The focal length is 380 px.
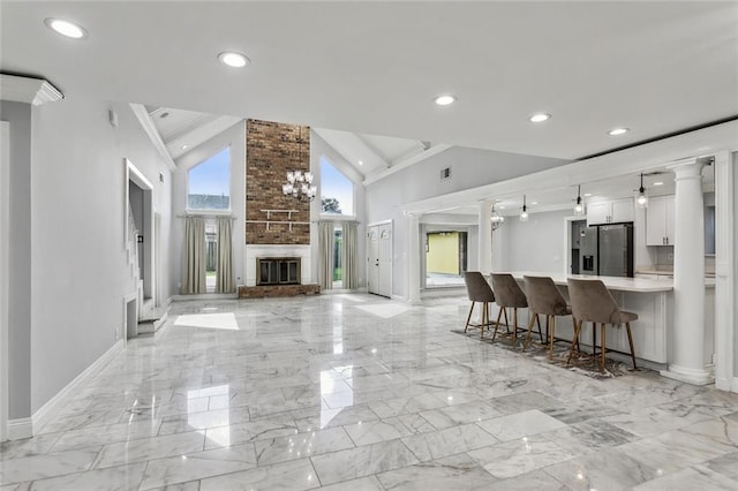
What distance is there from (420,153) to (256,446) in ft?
22.7

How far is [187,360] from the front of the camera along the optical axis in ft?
14.4

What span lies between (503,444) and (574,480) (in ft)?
1.51

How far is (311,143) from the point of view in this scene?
11.0 meters

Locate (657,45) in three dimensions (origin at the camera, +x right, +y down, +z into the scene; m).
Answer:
(1.60, -1.11, 2.10)

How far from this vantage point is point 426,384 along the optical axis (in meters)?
3.55

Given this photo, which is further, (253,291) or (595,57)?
(253,291)

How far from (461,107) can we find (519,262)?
845 centimetres

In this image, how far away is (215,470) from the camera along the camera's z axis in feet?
7.02

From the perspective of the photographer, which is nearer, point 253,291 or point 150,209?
point 150,209

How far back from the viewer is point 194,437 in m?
2.54

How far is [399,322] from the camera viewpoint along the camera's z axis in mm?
6703

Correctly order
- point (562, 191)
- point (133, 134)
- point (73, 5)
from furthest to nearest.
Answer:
point (562, 191), point (133, 134), point (73, 5)

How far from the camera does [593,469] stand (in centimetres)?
216

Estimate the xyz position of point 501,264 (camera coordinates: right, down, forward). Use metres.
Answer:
(3.79, 0.55, 10.86)

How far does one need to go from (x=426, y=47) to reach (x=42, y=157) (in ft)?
9.18

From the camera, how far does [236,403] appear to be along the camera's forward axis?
3117 millimetres

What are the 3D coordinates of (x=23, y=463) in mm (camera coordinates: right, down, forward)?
(-2019, 1277, 2211)

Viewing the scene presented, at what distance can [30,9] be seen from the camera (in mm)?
1732

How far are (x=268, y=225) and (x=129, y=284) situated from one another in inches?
209

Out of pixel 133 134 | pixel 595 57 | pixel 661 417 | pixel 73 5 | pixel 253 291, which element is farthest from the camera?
pixel 253 291

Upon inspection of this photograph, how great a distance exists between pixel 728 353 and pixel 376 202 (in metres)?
8.30

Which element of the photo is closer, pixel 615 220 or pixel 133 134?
pixel 133 134
